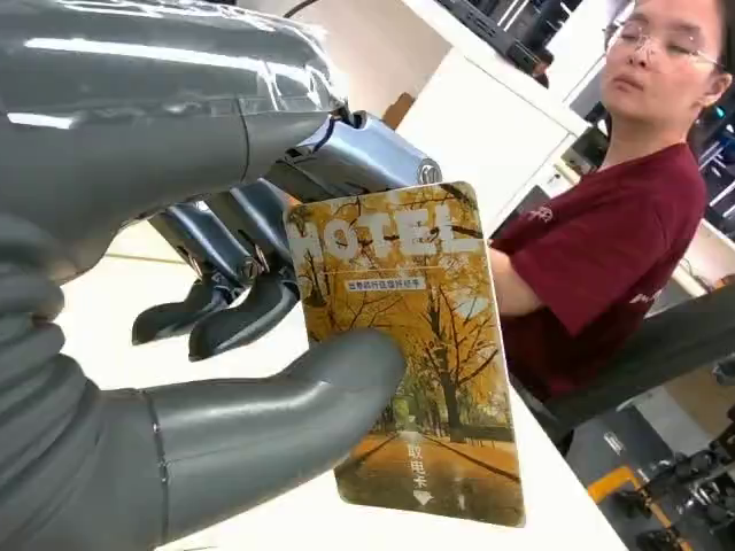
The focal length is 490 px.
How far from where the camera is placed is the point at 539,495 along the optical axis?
15.36 inches

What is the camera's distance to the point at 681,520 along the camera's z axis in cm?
149.8

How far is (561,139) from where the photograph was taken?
47.2 centimetres

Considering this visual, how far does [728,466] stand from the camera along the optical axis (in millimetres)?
1423

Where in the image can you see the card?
[412, 343]

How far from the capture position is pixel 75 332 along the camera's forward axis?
0.267 m

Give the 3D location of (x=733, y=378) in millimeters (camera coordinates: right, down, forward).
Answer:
(1174, 330, 1480)

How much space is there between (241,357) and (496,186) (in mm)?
302

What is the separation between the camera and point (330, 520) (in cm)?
27.0

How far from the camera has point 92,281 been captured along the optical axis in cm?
30.0

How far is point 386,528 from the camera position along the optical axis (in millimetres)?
286

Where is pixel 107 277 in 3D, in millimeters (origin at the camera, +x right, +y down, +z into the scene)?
(-158, 1, 311)
